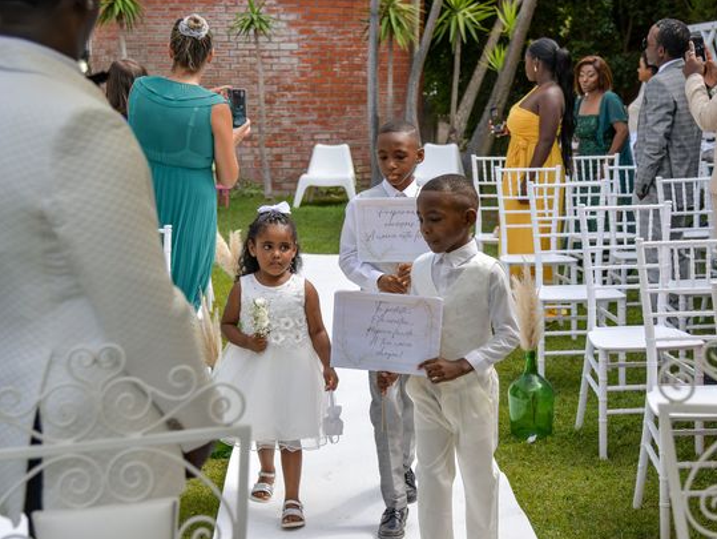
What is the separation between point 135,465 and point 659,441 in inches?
114

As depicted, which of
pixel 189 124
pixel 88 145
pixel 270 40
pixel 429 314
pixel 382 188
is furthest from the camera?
pixel 270 40

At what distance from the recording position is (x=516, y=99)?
17.9 meters

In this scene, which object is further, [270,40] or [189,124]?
[270,40]

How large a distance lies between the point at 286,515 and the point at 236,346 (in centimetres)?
73

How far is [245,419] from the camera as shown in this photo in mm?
4668

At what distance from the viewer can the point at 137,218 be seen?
2.11m

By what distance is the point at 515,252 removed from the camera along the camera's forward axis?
320 inches

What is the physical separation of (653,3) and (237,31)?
6251 mm

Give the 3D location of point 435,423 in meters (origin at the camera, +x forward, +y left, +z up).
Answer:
(3.83, -0.26, -0.52)

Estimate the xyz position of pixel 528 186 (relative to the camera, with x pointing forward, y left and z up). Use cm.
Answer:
(710, -106, 51)

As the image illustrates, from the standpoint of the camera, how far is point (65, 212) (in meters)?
2.04

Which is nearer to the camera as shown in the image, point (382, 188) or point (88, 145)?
point (88, 145)

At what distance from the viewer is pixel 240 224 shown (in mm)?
14058

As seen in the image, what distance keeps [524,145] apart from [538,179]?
56 centimetres

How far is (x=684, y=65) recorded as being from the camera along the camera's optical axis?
6577mm

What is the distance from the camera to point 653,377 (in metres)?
4.70

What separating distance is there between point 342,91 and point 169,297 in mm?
15459

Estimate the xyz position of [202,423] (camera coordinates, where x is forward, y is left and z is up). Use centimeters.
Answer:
(228, 31, -31)

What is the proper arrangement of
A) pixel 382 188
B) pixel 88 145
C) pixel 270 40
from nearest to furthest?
pixel 88 145 → pixel 382 188 → pixel 270 40

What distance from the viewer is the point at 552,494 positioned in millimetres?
5155

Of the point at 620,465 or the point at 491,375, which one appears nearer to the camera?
the point at 491,375

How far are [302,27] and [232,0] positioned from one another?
3.59 feet
